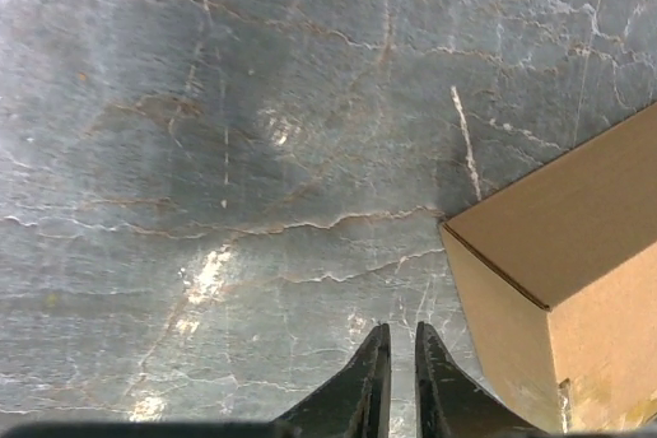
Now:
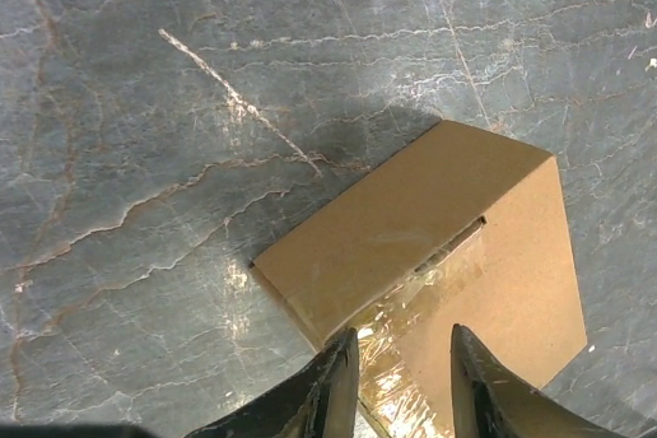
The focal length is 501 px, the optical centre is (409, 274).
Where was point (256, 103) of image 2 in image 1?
[480, 173]
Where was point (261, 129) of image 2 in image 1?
[471, 194]
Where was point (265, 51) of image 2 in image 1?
[509, 135]
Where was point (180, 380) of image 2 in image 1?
[283, 384]
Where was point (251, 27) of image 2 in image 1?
[511, 113]
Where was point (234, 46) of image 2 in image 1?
[492, 122]
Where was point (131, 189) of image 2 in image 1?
[355, 201]
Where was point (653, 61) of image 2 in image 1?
out of view
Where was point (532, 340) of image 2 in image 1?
out of view
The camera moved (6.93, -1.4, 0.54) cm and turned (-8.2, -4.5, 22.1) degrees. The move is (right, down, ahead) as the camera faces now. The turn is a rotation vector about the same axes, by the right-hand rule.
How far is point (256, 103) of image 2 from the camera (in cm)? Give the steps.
Same point in image 1: (480, 173)
Lens distortion: small
Corrected for the turn = (480, 173) rotated by (8.2, 4.5, -22.1) degrees = (464, 67)
Parallax in x = 464 - 256 = 208 px
Pixels from centre = 464 - 409 = 55 px
Depth = (focal length · move right - pixels from centre · move ahead) / parallax = (501 · 6.93 - 55 · 0.54) / 208 = (3471.93 - 29.7) / 208 = 3442.23 / 208 = 16.5 cm
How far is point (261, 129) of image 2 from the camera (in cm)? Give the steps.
Same point in image 1: (471, 194)
Lens distortion: small
Corrected for the turn = (471, 194) rotated by (8.2, 4.5, -22.1) degrees = (463, 92)
Parallax in x = 463 - 261 = 202 px
Pixels from centre = 463 - 409 = 54 px
Depth = (focal length · move right - pixels from centre · move ahead) / parallax = (501 · 6.93 - 54 · 0.54) / 202 = (3471.93 - 29.16) / 202 = 3442.77 / 202 = 17.0 cm
